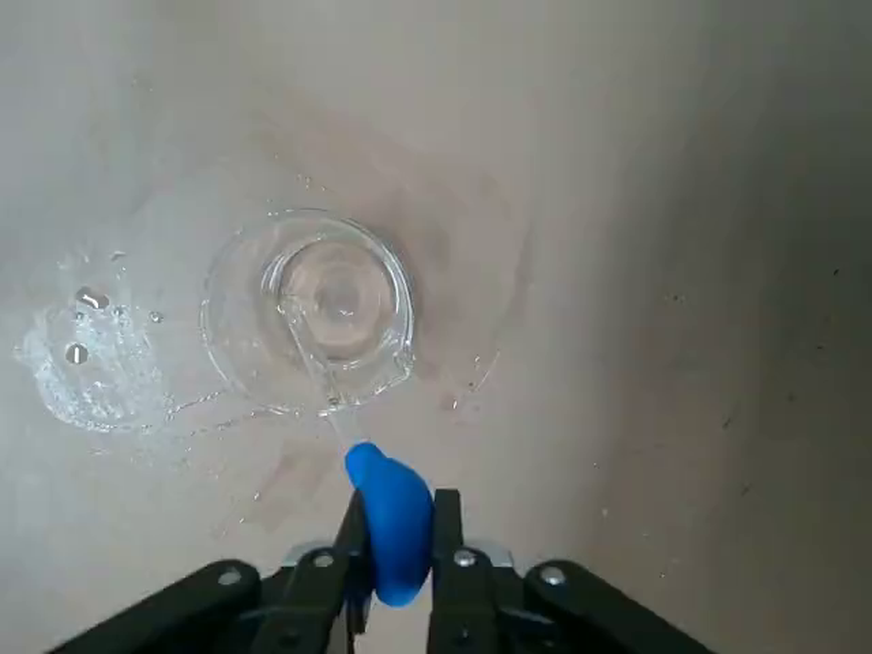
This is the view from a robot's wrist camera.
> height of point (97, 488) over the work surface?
0.0 in
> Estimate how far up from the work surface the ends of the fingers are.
8.1 in
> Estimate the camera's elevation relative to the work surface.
13.9 in
